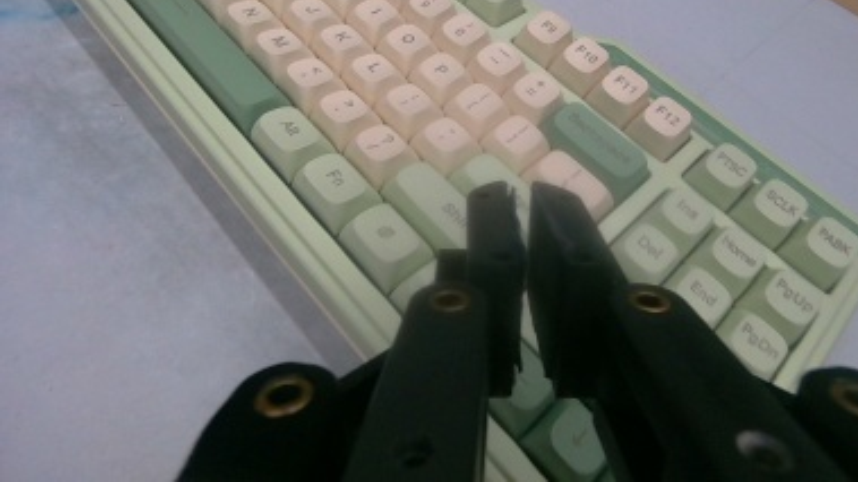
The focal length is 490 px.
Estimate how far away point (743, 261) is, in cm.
14.6
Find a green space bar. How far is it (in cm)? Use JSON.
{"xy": [213, 59], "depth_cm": 16.2}
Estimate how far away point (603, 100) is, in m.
0.177
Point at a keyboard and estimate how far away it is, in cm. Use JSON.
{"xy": [361, 73], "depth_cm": 16.8}
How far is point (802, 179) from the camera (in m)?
0.177
